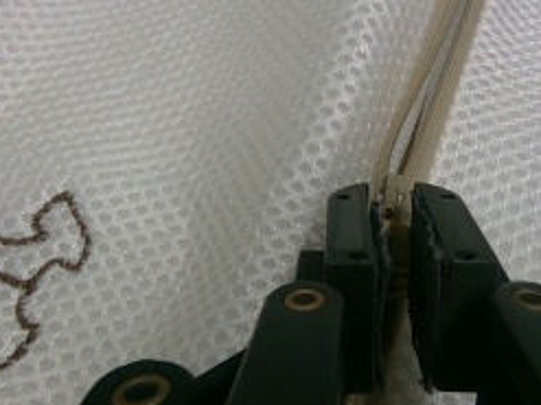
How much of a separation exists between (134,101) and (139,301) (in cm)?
6.0

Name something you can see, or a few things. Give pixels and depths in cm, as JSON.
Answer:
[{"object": "zipper", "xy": [452, 60], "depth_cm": 12.6}]

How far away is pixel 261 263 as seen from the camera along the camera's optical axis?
9.4 cm

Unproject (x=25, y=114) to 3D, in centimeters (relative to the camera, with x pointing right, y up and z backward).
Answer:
(-6.6, 2.4, -14.0)

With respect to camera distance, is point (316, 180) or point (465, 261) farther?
point (316, 180)

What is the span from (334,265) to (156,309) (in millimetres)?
51

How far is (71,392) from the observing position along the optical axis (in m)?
0.10

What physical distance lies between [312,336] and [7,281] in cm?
8.4

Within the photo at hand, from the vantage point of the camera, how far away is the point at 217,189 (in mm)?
122

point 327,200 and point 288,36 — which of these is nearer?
point 327,200

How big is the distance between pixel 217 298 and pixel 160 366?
32 millimetres

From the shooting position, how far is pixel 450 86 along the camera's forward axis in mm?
119

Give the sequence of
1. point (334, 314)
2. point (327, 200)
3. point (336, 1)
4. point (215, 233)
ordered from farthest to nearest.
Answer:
point (336, 1) > point (215, 233) > point (327, 200) > point (334, 314)

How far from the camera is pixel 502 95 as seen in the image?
0.13 meters

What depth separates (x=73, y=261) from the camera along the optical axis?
0.12 meters

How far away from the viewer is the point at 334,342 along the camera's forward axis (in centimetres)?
6.1

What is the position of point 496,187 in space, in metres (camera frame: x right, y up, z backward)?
(0.058, 0.004, -0.115)

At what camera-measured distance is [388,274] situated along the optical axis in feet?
0.28
